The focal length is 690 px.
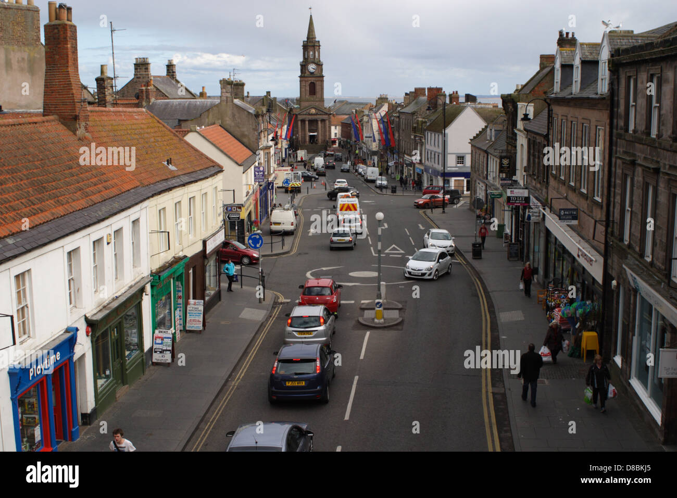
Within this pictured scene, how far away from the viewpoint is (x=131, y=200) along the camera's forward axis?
19.4 metres

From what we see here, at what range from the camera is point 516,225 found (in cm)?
4097

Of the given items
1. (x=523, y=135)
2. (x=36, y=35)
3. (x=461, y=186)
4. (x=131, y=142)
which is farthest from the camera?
(x=461, y=186)

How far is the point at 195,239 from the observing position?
88.5ft

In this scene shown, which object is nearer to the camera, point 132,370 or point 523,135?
point 132,370

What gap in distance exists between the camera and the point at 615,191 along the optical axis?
19.5 meters

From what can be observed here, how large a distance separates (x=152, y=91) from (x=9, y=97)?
37495mm

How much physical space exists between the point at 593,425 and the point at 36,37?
25.9 m

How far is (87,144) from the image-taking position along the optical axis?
20281mm

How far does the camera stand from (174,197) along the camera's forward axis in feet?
78.9

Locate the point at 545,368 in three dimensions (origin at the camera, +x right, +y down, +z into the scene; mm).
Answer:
(6306, 3641, 20906)

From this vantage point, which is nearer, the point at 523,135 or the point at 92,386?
the point at 92,386

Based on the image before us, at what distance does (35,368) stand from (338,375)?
9.59 meters

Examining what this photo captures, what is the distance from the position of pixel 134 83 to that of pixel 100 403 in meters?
61.1

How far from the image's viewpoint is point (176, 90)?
75.2 metres

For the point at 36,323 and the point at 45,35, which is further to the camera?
the point at 45,35

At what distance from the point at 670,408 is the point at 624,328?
4406mm

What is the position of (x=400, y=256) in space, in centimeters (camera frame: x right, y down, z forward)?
(373, 42, 4109)

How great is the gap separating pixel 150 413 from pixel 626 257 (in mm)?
13187

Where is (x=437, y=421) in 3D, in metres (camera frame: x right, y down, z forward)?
(2.49, 4.31, 17.20)

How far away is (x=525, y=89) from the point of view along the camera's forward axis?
43.8 meters

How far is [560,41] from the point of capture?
1540 inches

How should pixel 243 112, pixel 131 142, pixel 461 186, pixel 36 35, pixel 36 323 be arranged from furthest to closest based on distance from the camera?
pixel 461 186
pixel 243 112
pixel 36 35
pixel 131 142
pixel 36 323
